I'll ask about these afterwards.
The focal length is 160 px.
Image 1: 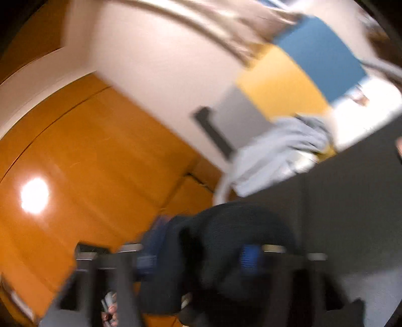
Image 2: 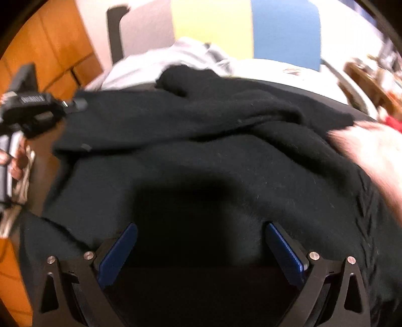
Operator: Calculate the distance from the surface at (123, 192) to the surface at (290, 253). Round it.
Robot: 0.14 metres
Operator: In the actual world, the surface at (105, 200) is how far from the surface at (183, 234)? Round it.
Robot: 0.08 metres
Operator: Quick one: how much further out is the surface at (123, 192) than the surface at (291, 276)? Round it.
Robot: 0.07 metres
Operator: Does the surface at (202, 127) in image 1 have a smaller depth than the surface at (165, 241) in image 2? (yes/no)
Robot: no
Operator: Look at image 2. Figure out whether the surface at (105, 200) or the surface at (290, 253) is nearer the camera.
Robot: the surface at (290, 253)
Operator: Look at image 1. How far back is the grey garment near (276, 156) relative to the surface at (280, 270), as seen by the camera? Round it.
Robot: 0.64 metres
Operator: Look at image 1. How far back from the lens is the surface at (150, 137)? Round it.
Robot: 1.50 metres
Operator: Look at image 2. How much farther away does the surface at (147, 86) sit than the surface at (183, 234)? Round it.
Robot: 0.21 metres
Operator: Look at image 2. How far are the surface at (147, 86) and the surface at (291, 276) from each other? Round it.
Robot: 0.42 metres
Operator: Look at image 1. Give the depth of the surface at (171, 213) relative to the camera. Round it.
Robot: 1.24 metres
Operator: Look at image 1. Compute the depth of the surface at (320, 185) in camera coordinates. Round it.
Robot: 0.34 metres
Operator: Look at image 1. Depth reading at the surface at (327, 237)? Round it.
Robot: 0.24 metres
